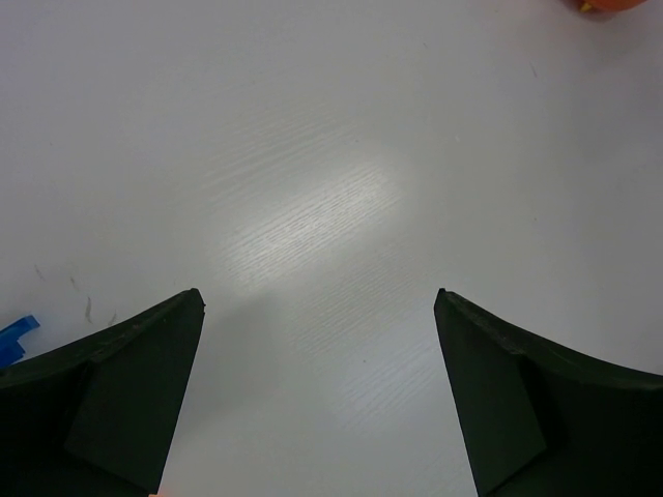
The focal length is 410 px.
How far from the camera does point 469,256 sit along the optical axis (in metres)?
0.39

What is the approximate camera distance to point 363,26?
1.190 feet

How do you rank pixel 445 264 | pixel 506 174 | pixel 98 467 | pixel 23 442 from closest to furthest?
pixel 23 442 → pixel 98 467 → pixel 445 264 → pixel 506 174

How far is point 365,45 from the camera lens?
36.2 cm

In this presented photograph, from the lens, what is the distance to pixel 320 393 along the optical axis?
1.084ft

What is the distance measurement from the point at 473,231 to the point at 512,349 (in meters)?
0.32

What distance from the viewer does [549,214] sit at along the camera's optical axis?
0.42m

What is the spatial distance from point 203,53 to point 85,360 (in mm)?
295

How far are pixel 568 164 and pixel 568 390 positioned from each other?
17.47 inches

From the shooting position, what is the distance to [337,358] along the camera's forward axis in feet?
1.11

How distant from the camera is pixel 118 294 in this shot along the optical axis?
285 millimetres

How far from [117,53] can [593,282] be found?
498 millimetres

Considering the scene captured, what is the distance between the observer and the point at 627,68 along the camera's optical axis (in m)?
0.48

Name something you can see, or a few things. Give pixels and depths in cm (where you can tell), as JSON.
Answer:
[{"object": "blue brick", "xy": [17, 337], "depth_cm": 25.4}, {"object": "orange bowl", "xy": [611, 4]}]

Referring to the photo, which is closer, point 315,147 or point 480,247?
point 315,147

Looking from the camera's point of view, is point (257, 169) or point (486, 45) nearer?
point (257, 169)

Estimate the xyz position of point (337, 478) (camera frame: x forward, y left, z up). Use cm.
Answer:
(33.1, -0.2, -18.9)

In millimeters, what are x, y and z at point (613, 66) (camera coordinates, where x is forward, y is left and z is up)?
(470, -326, 214)
